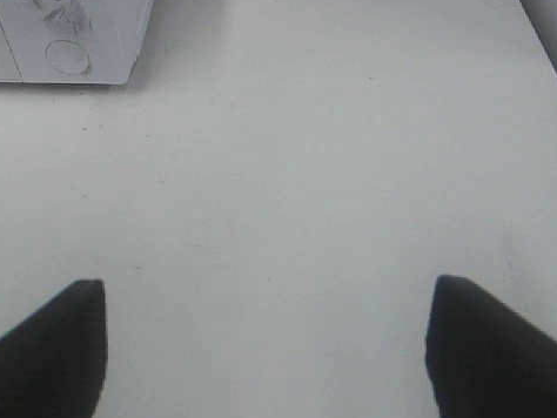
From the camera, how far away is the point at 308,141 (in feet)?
1.624

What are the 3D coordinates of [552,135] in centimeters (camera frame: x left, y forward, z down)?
(-23.4, 50.6, -6.3)

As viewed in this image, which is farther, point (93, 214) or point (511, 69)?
point (511, 69)

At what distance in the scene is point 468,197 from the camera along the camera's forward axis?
0.459 metres

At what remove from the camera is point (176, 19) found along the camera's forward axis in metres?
0.605

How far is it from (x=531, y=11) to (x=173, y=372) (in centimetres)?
55.3

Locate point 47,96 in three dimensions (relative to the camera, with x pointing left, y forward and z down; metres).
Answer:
(0.209, 0.525, -0.102)

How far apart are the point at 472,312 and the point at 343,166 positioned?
380 mm

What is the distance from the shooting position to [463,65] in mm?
565

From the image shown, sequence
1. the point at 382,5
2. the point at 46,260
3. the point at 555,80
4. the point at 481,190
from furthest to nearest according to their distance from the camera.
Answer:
the point at 382,5
the point at 555,80
the point at 481,190
the point at 46,260

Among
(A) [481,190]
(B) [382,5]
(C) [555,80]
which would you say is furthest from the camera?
(B) [382,5]

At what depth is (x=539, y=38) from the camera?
2.091 feet

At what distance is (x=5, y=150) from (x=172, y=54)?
0.180 metres

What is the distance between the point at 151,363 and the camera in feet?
1.219

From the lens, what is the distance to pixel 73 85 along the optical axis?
0.535 m

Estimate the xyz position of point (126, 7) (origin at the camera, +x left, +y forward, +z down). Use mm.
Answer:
(131, 493, -173)

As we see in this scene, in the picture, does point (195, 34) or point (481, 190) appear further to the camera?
point (195, 34)

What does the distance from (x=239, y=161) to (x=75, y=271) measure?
152 mm

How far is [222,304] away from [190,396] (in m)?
0.063

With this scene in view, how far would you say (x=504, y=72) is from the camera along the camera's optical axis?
22.03 inches

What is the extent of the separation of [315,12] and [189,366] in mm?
405

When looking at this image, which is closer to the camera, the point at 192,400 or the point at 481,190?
the point at 192,400

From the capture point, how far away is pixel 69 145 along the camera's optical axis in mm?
488
